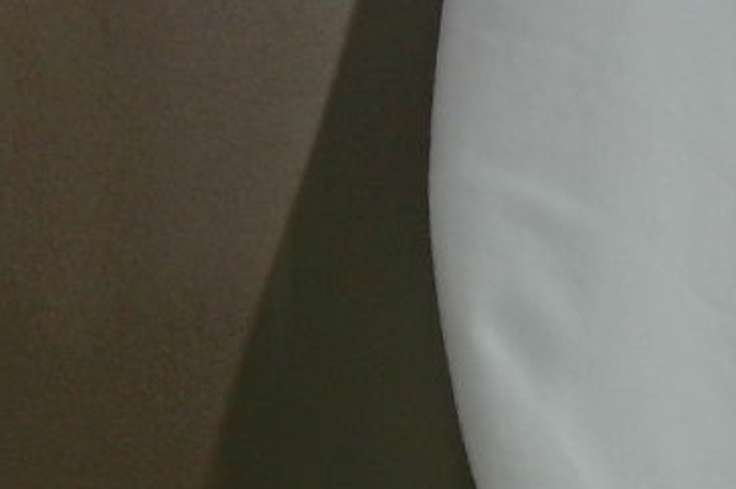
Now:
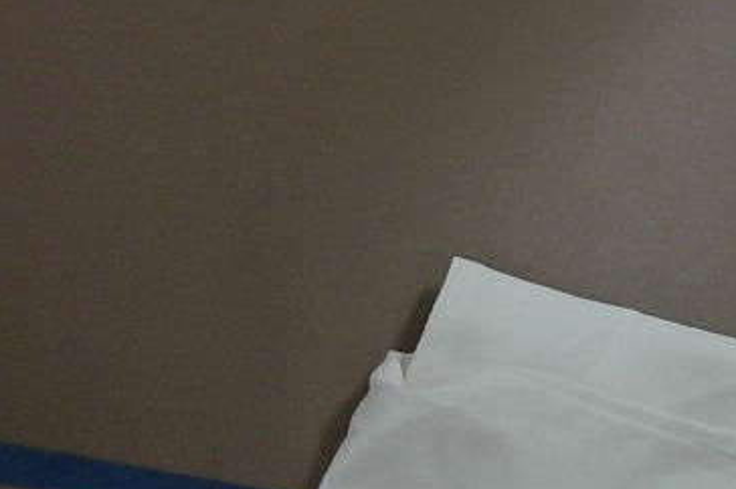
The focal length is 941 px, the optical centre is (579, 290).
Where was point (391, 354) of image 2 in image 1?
out of view
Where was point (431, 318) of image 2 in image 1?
out of view
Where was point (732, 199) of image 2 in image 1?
out of view
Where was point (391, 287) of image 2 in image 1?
out of view
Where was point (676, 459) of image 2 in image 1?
out of view
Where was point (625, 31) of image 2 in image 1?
out of view
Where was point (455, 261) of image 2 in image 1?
out of view
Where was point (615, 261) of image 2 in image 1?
out of view
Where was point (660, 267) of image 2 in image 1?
out of view
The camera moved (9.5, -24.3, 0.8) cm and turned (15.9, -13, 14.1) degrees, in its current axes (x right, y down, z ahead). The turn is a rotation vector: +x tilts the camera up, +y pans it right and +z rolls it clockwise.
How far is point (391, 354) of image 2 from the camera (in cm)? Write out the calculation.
Same point in image 1: out of view, so can't triangulate
Depth by eye: about 27.1 cm
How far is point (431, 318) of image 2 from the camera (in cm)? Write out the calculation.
Same point in image 1: out of view, so can't triangulate
Depth by eye: about 27.8 cm
